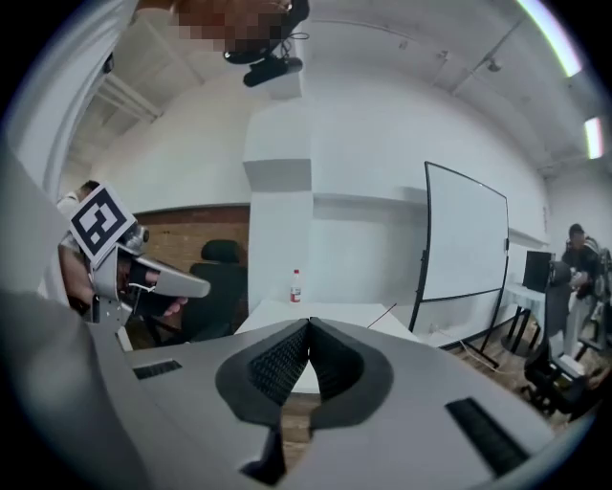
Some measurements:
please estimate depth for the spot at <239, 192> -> Depth: 0.936 m.
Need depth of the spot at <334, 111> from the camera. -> It's roughly 0.854 m from the lens.
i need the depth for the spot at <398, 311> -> 1.006 m or so.
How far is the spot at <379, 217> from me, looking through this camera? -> Maybe 1.006 m.
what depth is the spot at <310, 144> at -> Approximately 0.702 m.
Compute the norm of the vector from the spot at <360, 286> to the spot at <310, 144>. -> Just about 1.001 m.
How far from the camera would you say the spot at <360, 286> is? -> The spot at <360, 286> sits about 1.026 m away.
